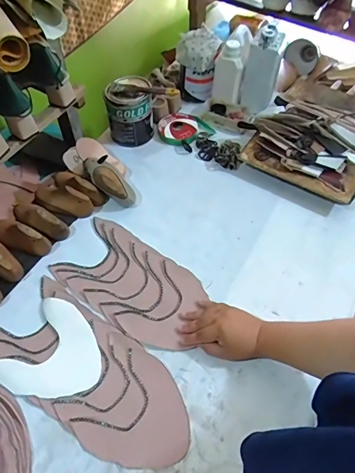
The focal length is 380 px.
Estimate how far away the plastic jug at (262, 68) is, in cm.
93.6
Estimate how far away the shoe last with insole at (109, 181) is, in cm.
83.1
